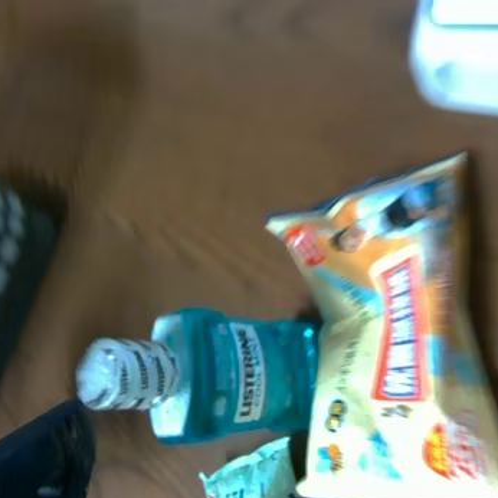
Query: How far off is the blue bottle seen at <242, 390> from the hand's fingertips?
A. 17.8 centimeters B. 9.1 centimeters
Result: A. 17.8 centimeters
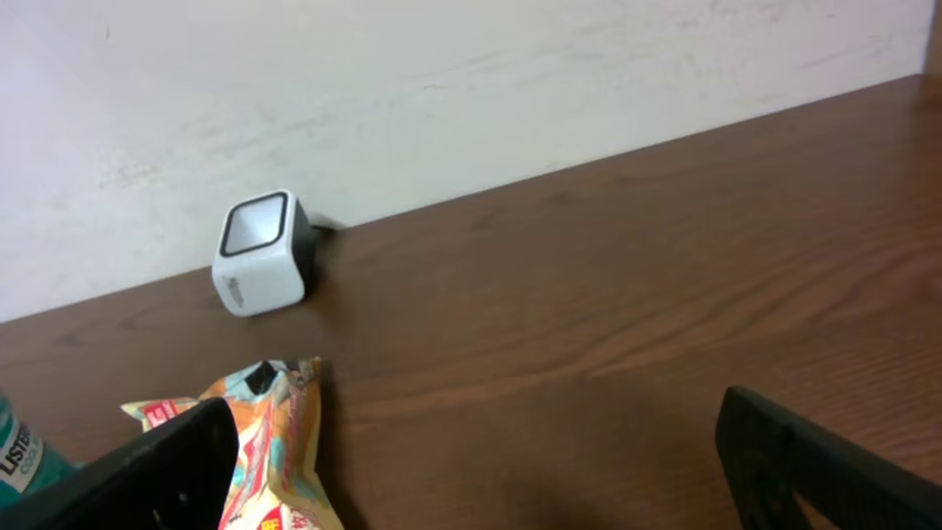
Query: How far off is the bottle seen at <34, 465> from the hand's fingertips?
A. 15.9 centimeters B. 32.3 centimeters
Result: B. 32.3 centimeters
